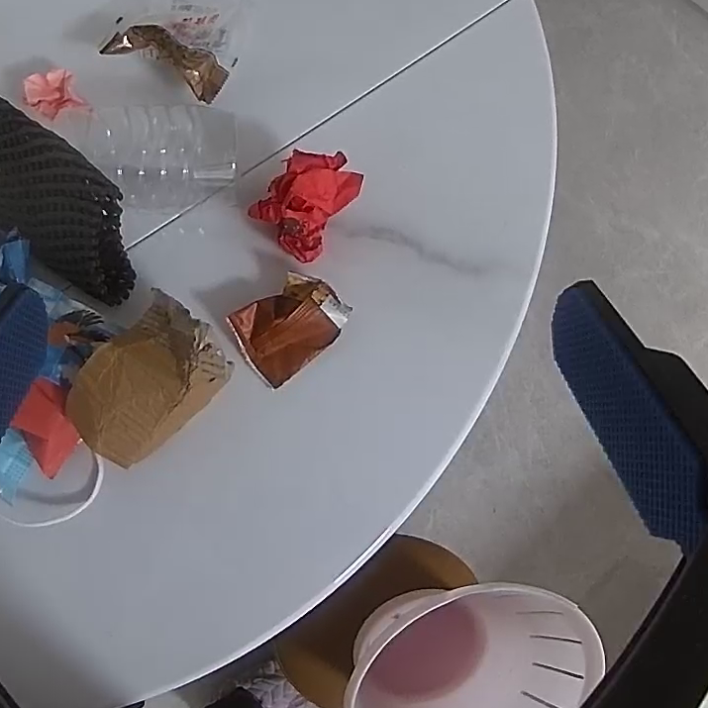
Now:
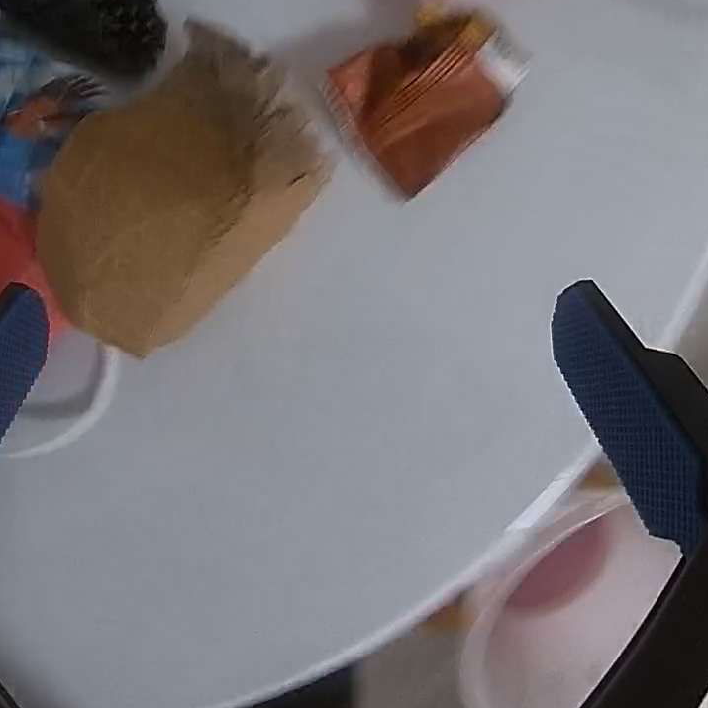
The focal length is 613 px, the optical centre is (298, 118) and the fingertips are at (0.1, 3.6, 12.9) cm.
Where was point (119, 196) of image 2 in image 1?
[120, 386]
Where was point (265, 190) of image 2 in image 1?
[196, 386]
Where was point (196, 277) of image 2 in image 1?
[159, 427]
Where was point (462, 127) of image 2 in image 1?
[310, 346]
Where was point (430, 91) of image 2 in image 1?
[291, 327]
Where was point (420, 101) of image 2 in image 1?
[285, 333]
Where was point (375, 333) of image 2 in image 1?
[256, 463]
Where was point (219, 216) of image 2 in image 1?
[172, 399]
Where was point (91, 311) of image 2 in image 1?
[102, 444]
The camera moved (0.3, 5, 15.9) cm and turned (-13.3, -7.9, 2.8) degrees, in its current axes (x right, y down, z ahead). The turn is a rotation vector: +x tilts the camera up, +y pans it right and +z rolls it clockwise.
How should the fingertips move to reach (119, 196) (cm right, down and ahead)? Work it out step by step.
In image 1: (120, 386)
Lens distortion: too large to triangulate
Depth ≈ 16.3 cm
Right of the camera ≈ -4.9 cm
Down from the camera ≈ 2.2 cm
Offset = (right, down, depth) - fingertips = (-4.9, 2.2, 16.3) - (0.1, 3.6, 12.9) = (-5.0, -1.4, 3.4) cm
Between the fingers? no
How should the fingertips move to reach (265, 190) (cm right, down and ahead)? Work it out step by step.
In image 1: (196, 386)
Lens distortion: too large to triangulate
Depth ≈ 16.5 cm
Right of the camera = (x - centre x) × depth / focal length = (265 - 298) × 16.5 / 613 = -0.9 cm
Down from the camera = (y - centre y) × depth / focal length = (190 - 118) × 16.5 / 613 = 1.9 cm
Offset = (right, down, depth) - fingertips = (-0.9, 1.9, 16.5) - (0.1, 3.6, 12.9) = (-1.0, -1.7, 3.6) cm
Between the fingers? no
